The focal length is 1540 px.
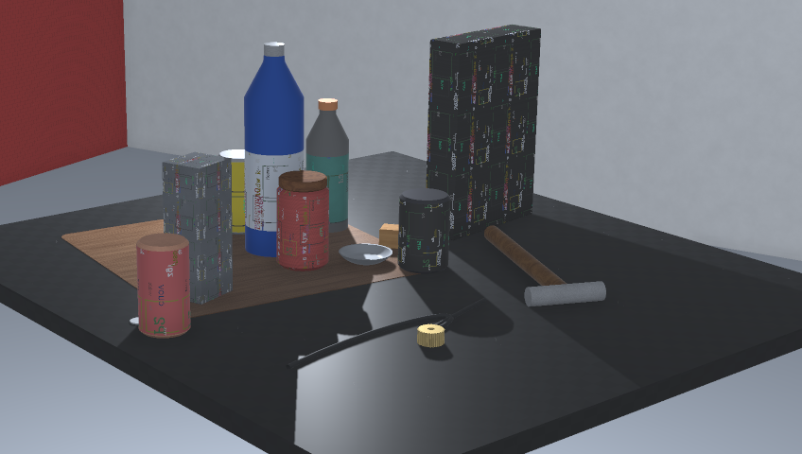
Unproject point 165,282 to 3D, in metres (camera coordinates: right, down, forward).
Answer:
(-0.296, 0.069, 1.927)

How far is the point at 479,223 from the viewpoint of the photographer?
242.7 centimetres

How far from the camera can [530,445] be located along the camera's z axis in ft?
5.625

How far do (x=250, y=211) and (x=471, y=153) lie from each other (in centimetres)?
35.7

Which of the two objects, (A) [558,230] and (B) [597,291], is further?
(A) [558,230]

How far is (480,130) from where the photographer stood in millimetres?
2378

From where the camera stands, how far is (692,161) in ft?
17.974

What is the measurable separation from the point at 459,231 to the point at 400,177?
1.236 feet

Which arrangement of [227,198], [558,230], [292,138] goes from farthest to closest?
[558,230] → [292,138] → [227,198]

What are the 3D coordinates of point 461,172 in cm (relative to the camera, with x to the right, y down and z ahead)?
(9.2, -8.4, 236.0)

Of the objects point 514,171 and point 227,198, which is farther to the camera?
point 514,171

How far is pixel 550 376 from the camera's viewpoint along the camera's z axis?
1.857 m

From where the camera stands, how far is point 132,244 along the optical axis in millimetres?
2323

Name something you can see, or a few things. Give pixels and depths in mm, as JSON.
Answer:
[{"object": "bottle", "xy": [270, 145], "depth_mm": 2230}]

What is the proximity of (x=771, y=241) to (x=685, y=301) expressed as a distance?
11.153 ft

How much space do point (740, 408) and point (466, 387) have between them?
2.458 meters

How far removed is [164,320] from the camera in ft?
6.370

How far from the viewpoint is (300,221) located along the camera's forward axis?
2.191m
